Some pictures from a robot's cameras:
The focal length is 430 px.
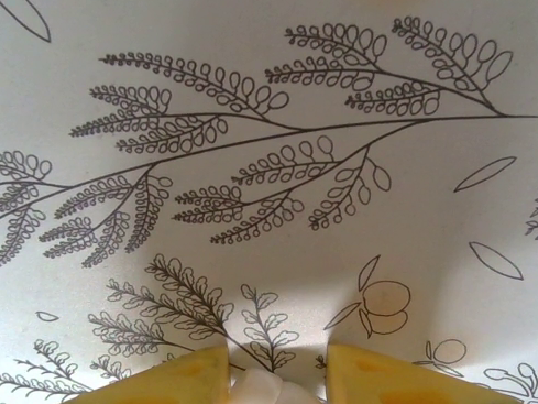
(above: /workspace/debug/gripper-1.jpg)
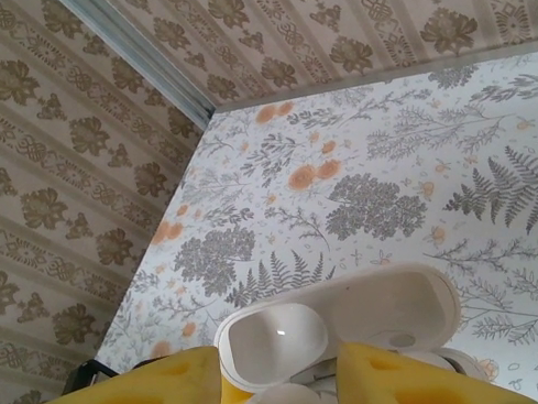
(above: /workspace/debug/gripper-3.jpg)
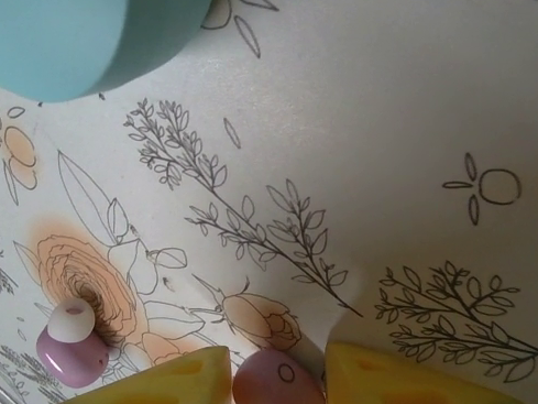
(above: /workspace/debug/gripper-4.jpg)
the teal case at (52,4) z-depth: 0.05 m
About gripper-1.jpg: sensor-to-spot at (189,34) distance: 0.06 m
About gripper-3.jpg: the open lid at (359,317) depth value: 0.10 m
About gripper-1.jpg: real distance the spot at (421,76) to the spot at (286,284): 0.04 m
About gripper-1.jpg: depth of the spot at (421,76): 0.07 m
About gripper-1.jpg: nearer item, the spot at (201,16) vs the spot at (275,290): the spot at (201,16)
